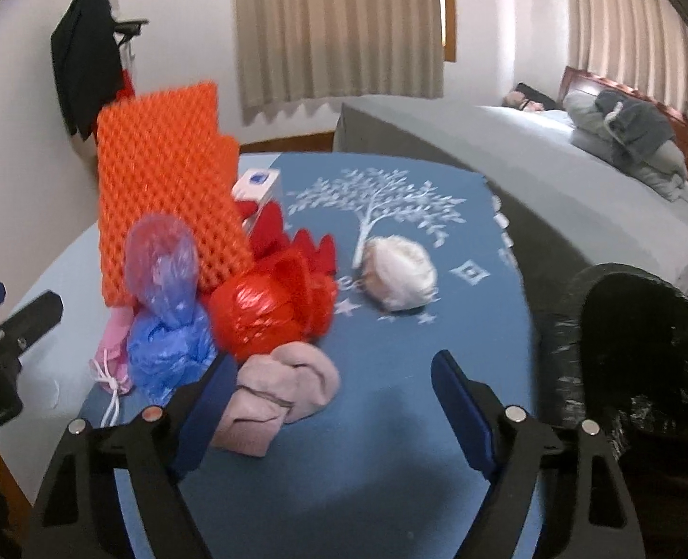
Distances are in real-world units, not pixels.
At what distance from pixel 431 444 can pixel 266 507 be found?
0.290 feet

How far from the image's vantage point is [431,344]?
0.583ft

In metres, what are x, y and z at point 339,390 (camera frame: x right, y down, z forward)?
(-0.003, 0.062, 0.156)

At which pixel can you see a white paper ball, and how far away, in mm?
[400,273], 179 mm

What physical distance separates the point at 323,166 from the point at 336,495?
406 millimetres

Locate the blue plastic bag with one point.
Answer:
(167, 330)

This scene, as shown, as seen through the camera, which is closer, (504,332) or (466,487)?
(466,487)

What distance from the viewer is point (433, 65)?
1716 mm

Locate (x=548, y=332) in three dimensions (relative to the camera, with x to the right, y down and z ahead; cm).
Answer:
(13.7, 3.5, 15.8)

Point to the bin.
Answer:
(633, 349)

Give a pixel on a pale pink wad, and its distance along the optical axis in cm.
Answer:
[281,392], 12.4 cm

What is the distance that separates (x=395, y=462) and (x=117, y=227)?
0.21 metres

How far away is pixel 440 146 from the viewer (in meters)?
0.75

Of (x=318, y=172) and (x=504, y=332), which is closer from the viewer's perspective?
(x=504, y=332)

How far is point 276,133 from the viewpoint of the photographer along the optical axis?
6.281ft

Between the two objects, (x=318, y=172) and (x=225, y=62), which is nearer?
(x=318, y=172)

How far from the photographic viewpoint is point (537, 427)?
0.200 ft

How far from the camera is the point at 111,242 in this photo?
0.14 meters

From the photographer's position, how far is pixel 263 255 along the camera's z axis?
188mm

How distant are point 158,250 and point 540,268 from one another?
587 millimetres

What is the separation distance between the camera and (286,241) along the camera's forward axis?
0.20 metres
